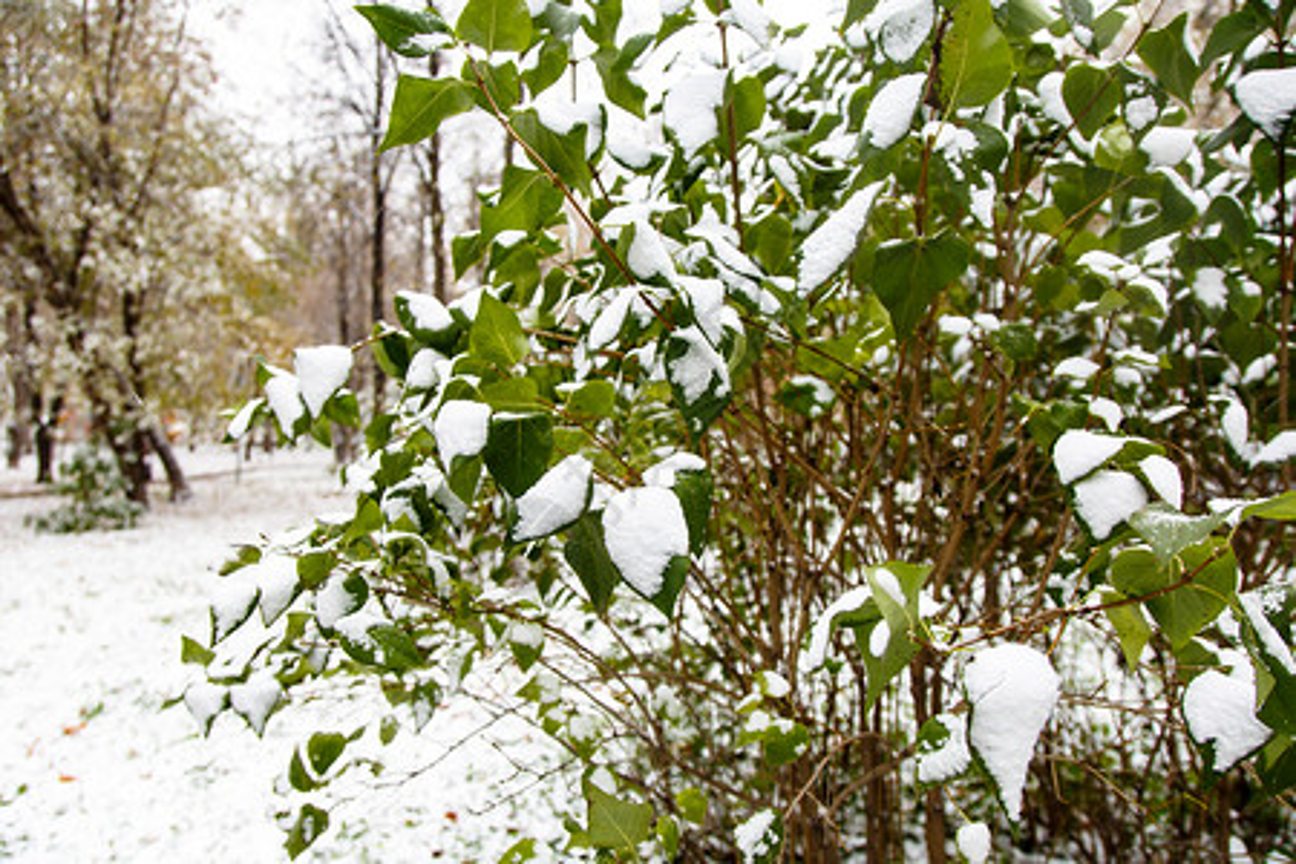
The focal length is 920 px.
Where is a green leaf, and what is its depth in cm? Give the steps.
Location: (1188, 597)
Opposite edges: (1113, 586), (1236, 588)
Apparent span = √((1236 − 1113)² + (588 − 586)²) = 123 px
True span ≈ 6.5 cm
Depth = focal length × true span / apparent span = 920 × 6.5 / 123 = 48.6 cm
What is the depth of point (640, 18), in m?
0.68
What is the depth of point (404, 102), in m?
0.52
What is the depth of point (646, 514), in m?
0.47
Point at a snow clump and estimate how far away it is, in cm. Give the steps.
Location: (1009, 712)
Opposite edges: (1009, 813), (1012, 646)
Apparent span = √((1012 − 1009)² + (813 − 646)²) = 167 px
True span ≈ 7.2 cm
Depth = focal length × true span / apparent span = 920 × 7.2 / 167 = 39.7 cm
